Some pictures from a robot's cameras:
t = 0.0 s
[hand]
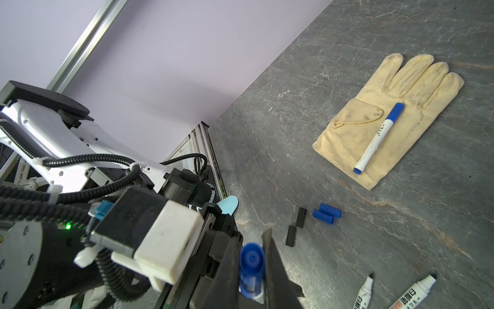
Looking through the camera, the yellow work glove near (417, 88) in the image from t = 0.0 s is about 30.1 centimeters away.
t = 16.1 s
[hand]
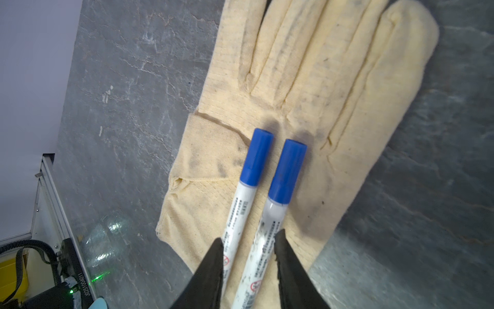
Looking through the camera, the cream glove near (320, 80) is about 9.5 centimeters away.
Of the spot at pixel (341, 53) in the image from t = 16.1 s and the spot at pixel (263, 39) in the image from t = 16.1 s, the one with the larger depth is the spot at pixel (263, 39) in the image from t = 16.1 s.
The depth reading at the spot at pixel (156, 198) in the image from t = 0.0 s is 9.9 centimeters.
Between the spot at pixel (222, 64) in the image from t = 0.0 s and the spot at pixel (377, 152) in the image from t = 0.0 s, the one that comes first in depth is the spot at pixel (377, 152) in the image from t = 0.0 s.
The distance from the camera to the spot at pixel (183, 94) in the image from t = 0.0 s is 61.3 centimeters.
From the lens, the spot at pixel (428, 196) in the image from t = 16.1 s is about 8.5 centimeters away.
